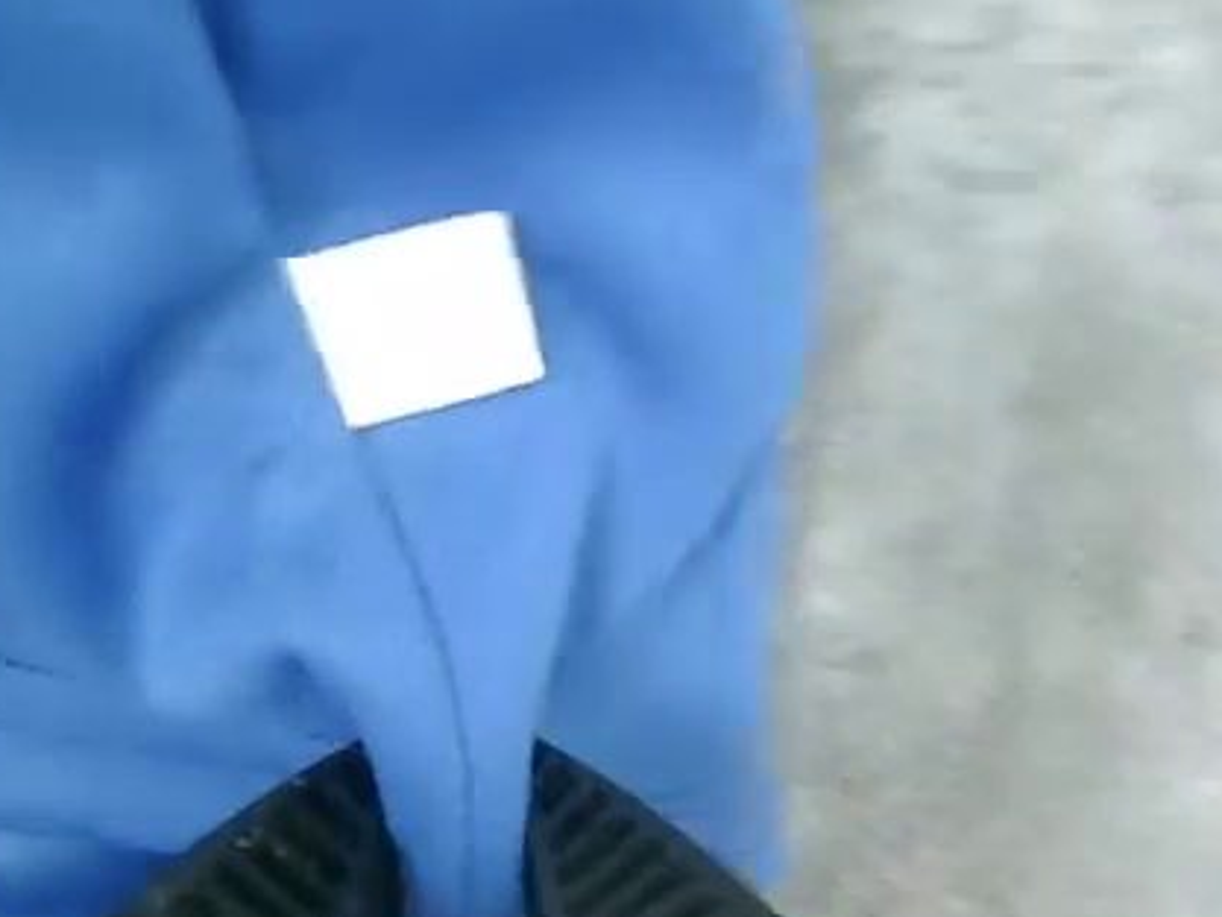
To set a sponge in the same half of the image as the small white tag at (420, 317), should the robot put it in the right or left half?
left
Would turning the camera to the right make the small white tag at (420, 317) drift toward the edge of the frame?
yes
